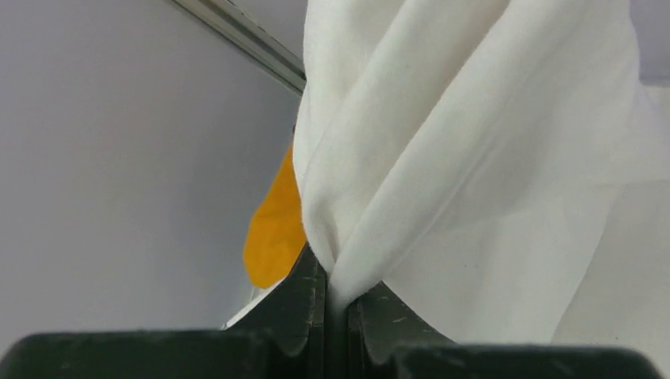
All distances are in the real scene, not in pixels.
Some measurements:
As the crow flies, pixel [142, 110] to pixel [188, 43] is 9 centimeters.
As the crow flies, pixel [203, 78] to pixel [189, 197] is 14 centimeters.
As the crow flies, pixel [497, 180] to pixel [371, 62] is 7 centimeters.
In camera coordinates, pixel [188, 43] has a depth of 47 centimeters.
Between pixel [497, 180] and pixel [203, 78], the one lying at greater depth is pixel [203, 78].
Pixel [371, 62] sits 12 centimeters from the camera.
